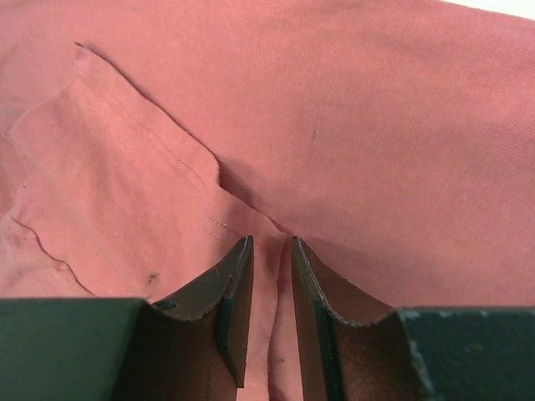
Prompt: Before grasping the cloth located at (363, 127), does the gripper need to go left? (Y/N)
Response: N.

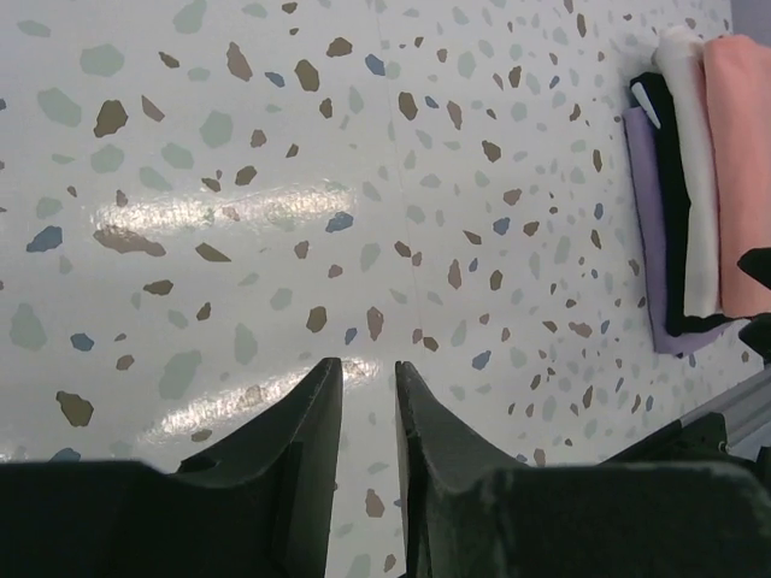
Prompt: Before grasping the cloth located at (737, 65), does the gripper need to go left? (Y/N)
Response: N.

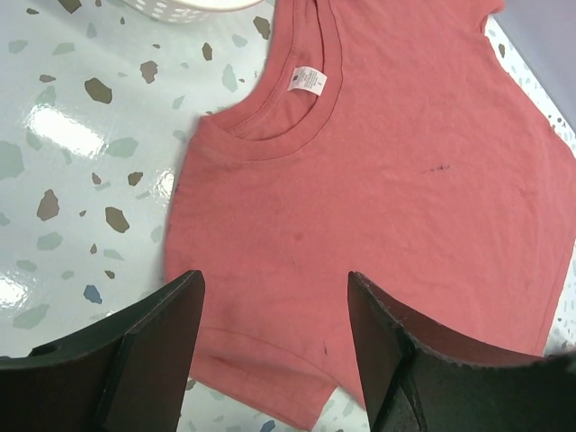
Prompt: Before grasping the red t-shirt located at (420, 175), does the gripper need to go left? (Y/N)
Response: N.

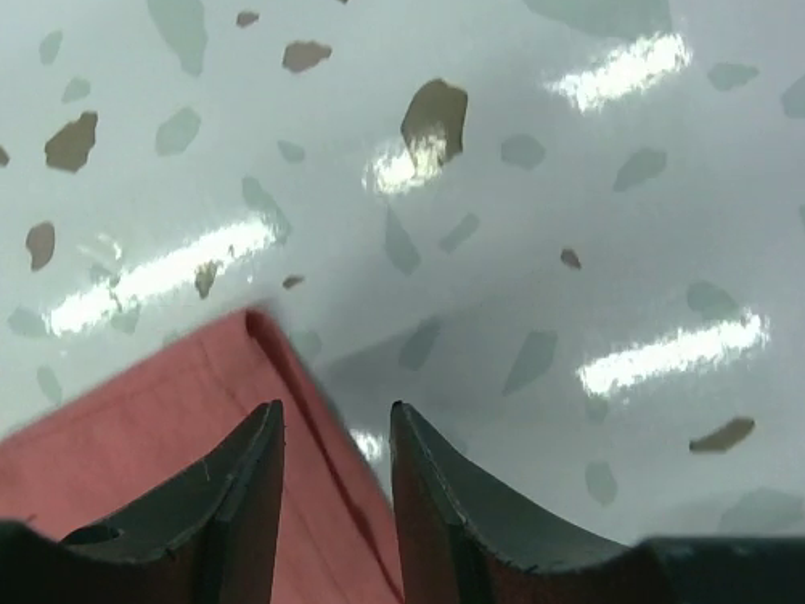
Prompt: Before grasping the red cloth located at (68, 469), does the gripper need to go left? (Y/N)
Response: Y.

